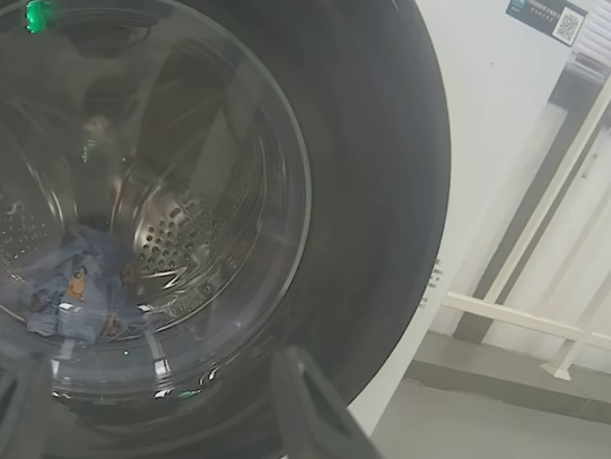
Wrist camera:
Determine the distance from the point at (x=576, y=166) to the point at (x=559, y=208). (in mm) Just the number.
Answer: 113
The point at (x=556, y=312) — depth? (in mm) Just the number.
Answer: 1717
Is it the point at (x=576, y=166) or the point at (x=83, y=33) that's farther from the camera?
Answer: point at (x=576, y=166)
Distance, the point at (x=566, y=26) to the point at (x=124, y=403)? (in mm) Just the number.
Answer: 432
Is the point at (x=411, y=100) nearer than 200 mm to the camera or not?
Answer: No.
